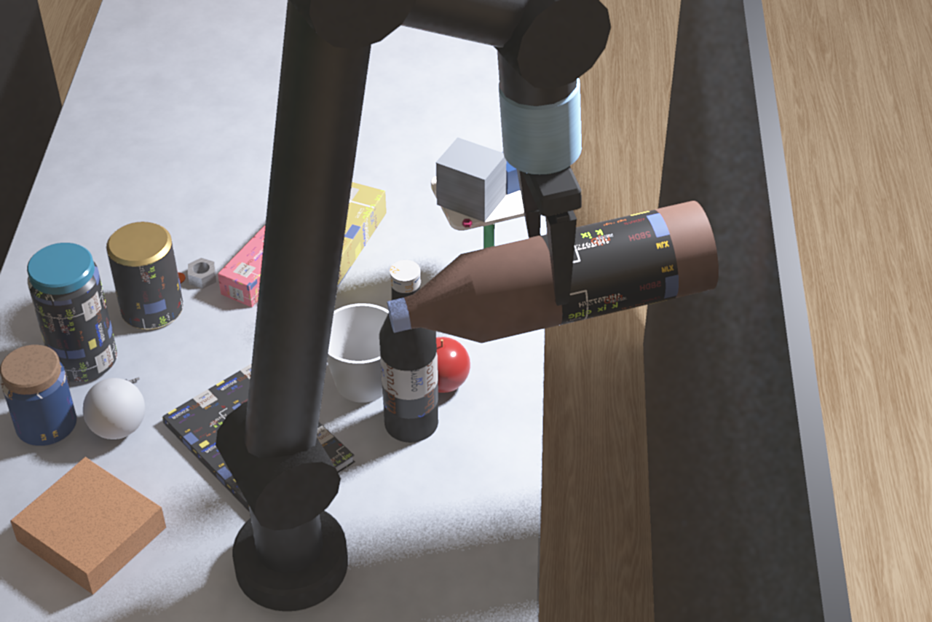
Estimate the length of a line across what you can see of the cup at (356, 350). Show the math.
Physical span ≈ 10.9 cm
Endpoints: (352, 401), (360, 303)
Span in pixels = √((360 - 352)² + (401 - 303)²) = 98 px
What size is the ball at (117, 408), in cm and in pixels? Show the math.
Physical span ≈ 6.4 cm
Endpoints: (83, 408), (144, 408)
Span in pixels = 144 - 83 = 61 px
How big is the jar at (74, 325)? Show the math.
Physical span ≈ 16.3 cm
Endpoints: (54, 243), (88, 380)
Span in pixels = √((88 - 54)² + (380 - 243)²) = 141 px
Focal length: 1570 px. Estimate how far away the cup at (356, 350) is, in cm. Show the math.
Depth = focal length · physical span / span in pixels = 1570 · 10.9 / 98 = 174.6 cm
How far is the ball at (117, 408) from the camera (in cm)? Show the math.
Depth = focal length · physical span / span in pixels = 1570 · 6.4 / 61 = 164.7 cm
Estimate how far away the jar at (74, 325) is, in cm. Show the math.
Depth = focal length · physical span / span in pixels = 1570 · 16.3 / 141 = 181.5 cm
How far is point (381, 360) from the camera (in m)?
1.652
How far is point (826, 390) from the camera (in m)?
2.913
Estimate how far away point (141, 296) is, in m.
1.797
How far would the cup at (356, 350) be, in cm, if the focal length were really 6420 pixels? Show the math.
Depth = focal length · physical span / span in pixels = 6420 · 10.9 / 98 = 714.1 cm
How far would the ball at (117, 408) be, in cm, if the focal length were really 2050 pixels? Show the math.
Depth = focal length · physical span / span in pixels = 2050 · 6.4 / 61 = 215.1 cm
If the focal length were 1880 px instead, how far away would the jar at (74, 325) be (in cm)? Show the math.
Depth = focal length · physical span / span in pixels = 1880 · 16.3 / 141 = 217.3 cm
